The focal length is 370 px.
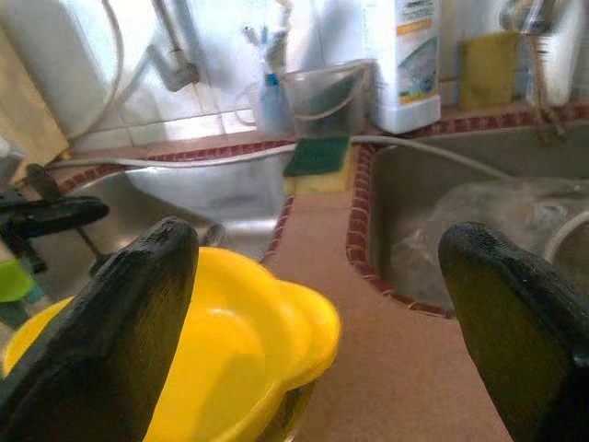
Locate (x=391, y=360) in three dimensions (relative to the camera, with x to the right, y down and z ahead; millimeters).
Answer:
(56, 84, 214)

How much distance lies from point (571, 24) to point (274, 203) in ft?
1.431

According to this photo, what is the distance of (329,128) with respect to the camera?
0.478 m

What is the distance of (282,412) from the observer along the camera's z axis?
15.8 centimetres

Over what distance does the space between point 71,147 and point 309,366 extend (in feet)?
2.487

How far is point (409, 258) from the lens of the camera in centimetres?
41.3

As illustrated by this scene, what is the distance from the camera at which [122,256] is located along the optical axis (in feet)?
0.240

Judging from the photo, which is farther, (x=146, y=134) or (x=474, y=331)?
(x=146, y=134)

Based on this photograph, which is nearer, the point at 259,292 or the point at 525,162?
the point at 259,292

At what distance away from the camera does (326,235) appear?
13.16 inches

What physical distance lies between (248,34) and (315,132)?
0.487 feet

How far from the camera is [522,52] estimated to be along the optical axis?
0.475m

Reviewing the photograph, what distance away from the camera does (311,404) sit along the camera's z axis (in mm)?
201

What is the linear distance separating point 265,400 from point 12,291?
13.6cm

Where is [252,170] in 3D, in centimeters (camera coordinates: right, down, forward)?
(-6.5, -7.0, 57.9)

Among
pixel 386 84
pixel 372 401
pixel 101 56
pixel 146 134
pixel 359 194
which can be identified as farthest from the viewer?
pixel 146 134

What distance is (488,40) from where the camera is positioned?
47.4 centimetres
